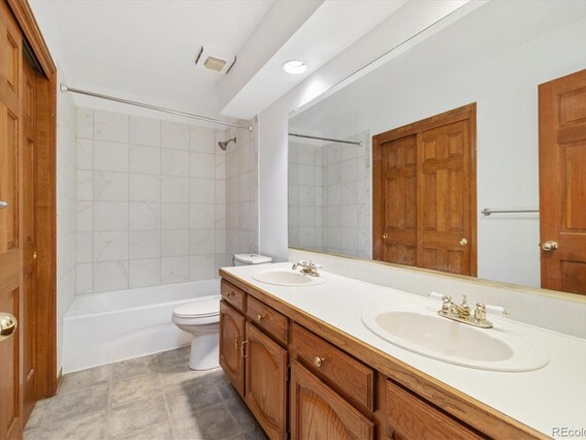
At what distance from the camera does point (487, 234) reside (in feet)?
3.59

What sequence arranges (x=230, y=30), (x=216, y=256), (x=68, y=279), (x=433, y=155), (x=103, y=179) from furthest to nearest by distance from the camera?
(x=216, y=256) > (x=103, y=179) > (x=68, y=279) > (x=230, y=30) > (x=433, y=155)

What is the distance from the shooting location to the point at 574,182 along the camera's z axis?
880 mm

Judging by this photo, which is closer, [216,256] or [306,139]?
[306,139]

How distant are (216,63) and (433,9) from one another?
162cm

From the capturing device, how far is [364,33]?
1515 millimetres

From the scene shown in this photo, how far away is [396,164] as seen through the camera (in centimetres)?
147

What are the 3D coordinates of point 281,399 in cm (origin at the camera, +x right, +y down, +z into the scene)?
(-5, 74, 119)

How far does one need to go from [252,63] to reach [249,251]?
1.64m

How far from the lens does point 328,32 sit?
1493 mm

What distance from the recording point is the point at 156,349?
2.39 meters

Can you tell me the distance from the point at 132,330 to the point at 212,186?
66.8 inches

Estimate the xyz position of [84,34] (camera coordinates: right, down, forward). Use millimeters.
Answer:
(-1410, -1248, 1900)

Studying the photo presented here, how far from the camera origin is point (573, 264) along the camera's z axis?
2.93ft

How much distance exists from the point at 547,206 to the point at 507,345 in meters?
0.47

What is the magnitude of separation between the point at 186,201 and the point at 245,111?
4.15 feet

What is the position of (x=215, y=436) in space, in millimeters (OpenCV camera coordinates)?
(-411, 1134, 1496)

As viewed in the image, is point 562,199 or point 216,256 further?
point 216,256

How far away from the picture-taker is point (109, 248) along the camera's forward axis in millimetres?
2811

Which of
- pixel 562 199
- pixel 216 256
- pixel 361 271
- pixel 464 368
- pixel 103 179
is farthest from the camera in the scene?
pixel 216 256

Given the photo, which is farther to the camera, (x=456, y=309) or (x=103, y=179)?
(x=103, y=179)

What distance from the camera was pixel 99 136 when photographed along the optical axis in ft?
8.96

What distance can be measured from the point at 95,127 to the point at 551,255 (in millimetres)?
3408
